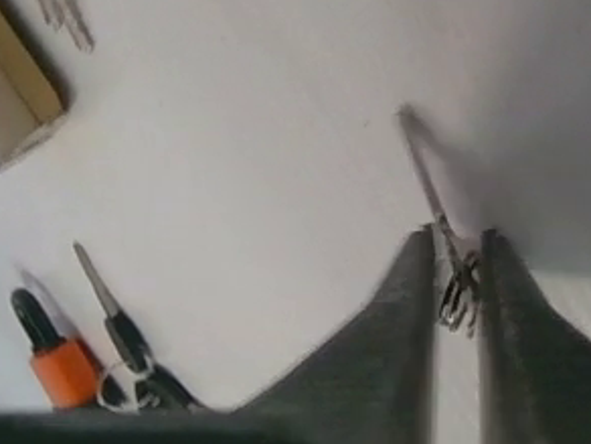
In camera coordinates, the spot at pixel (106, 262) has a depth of 32.5 centimetres.
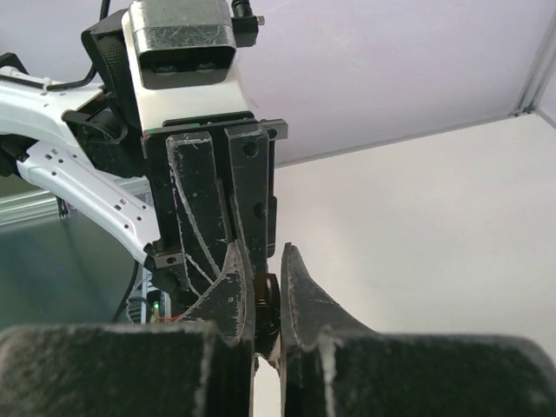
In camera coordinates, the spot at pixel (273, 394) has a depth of 8.2 centimetres.
